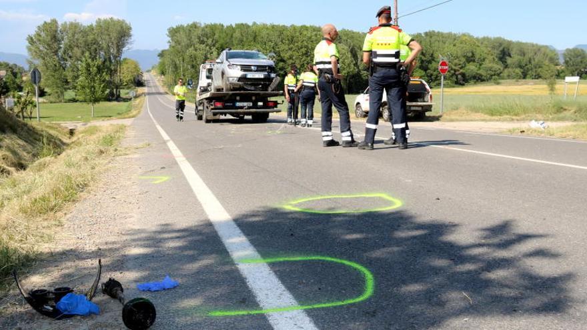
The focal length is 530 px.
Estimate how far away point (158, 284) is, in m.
3.066
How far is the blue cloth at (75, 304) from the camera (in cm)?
271.9
